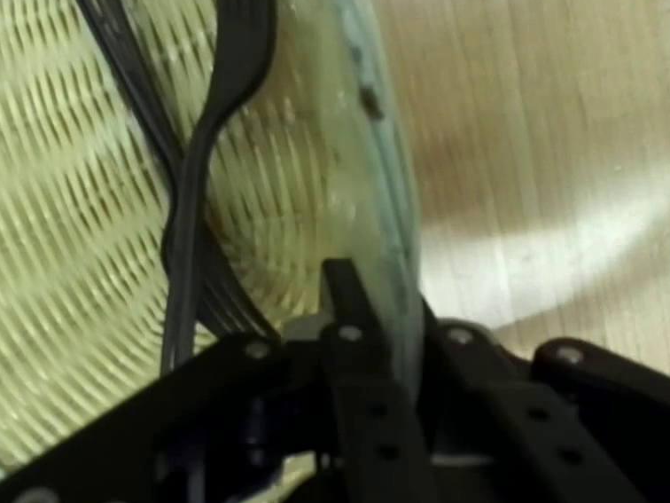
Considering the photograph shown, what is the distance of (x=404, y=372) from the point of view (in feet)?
0.437

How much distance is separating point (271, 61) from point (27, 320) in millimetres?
110

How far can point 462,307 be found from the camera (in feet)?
0.669

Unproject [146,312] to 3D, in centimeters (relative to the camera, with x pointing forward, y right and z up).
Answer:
(20.8, -6.2, -2.0)

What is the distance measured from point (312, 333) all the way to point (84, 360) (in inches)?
3.81

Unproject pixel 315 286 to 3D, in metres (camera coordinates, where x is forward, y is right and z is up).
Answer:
(0.195, -0.006, -0.010)

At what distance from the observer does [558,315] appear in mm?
201

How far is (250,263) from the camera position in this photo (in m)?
0.199

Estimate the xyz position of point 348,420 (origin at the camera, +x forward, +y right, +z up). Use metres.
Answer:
(0.094, 0.002, -0.024)

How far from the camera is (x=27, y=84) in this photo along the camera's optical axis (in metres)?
0.190

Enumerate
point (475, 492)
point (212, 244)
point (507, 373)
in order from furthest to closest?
point (212, 244) → point (507, 373) → point (475, 492)

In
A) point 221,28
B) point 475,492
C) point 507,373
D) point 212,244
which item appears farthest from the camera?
point 212,244

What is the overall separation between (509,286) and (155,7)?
132mm

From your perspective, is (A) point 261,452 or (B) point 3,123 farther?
(B) point 3,123

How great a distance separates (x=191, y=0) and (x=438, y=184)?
0.287 ft

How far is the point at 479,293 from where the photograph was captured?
202 millimetres

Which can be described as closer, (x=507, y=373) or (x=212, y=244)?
(x=507, y=373)

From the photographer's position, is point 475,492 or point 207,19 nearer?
point 475,492

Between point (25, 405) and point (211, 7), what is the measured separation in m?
0.130

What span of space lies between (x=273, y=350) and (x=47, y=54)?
0.424ft

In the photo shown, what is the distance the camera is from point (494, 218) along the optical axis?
194 millimetres

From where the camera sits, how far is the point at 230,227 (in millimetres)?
197

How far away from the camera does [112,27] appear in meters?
0.181
